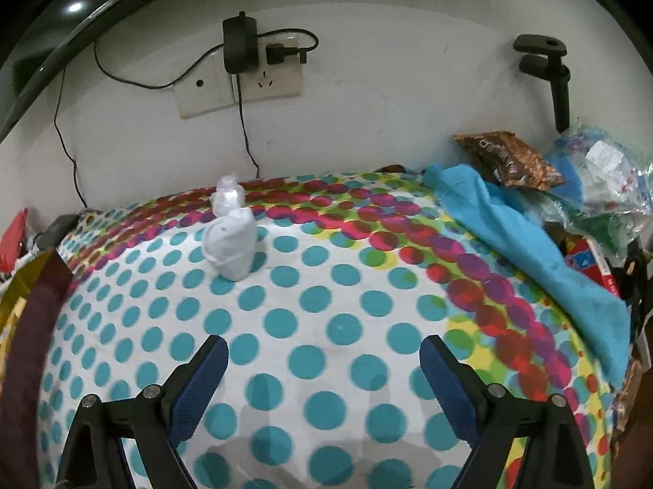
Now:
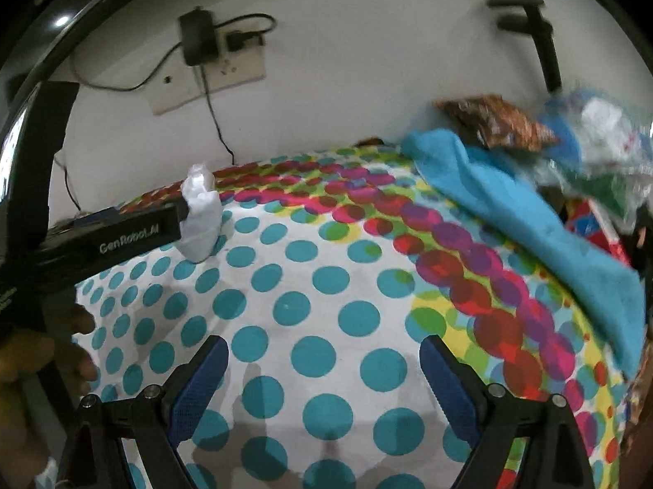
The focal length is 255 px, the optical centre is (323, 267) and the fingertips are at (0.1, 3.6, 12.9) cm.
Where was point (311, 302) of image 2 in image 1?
[355, 323]
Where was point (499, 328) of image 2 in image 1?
[513, 347]
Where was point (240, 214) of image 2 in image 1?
[276, 232]
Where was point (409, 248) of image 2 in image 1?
[439, 276]
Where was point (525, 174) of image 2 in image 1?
[533, 211]
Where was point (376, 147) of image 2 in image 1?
[398, 174]
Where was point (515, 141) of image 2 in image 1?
[528, 181]
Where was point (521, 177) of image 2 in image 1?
[530, 214]
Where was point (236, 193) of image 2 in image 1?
[267, 209]
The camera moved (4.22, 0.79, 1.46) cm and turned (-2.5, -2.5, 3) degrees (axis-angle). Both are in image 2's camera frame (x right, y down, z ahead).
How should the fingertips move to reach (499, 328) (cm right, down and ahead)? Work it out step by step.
Match in image 1: (513, 347)
Lens distortion: too large to triangulate
Depth ~ 12.2 cm
Right of the camera ~ 10.5 cm
Down from the camera ~ 3.6 cm
Offset = (right, down, depth) - fingertips = (10.5, 3.6, 12.2) - (0.1, 3.6, 12.9) = (10.4, 0.0, -0.7) cm
Between the fingers? no
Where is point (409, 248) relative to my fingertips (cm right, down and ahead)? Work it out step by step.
Match in image 1: (439, 276)
Lens distortion: too large to triangulate
Depth ~ 17.5 cm
Right of the camera ~ 6.1 cm
Down from the camera ~ -1.4 cm
Offset = (right, down, depth) - fingertips = (6.1, -1.4, 17.5) - (0.1, 3.6, 12.9) = (6.0, -5.0, 4.6) cm
Between the fingers? no
